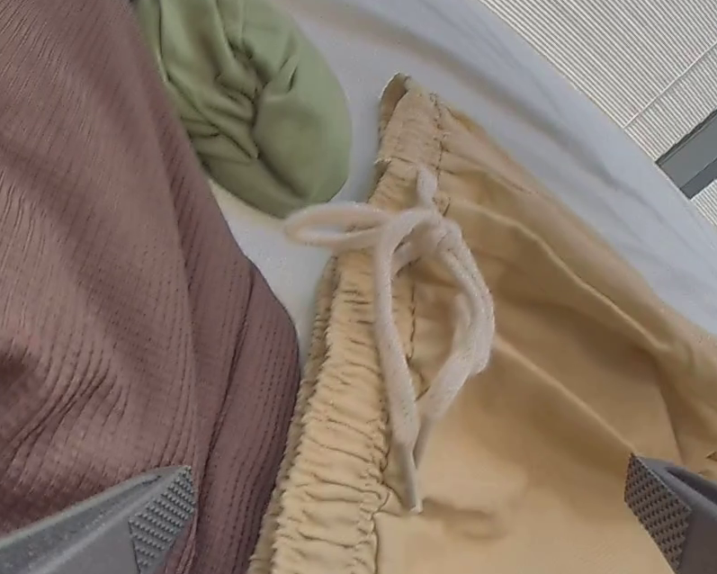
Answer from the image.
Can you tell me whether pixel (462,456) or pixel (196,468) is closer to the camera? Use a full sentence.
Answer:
From the camera's viewpoint, the closer of pixel (462,456) and pixel (196,468) is pixel (196,468).
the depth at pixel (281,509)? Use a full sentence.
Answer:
The depth of pixel (281,509) is 4 in.
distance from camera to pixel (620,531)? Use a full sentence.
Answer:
The depth of pixel (620,531) is 7 in.
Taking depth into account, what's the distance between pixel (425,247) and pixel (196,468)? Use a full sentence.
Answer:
distance from pixel (425,247) to pixel (196,468) is roughly 4 in
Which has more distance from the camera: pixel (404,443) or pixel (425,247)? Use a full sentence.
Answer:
Of pixel (425,247) and pixel (404,443), the camera is farther from pixel (425,247).
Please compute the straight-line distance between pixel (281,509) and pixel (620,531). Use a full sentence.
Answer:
The vector from pixel (281,509) to pixel (620,531) has a length of 7 in.
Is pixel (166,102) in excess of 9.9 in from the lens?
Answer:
No.
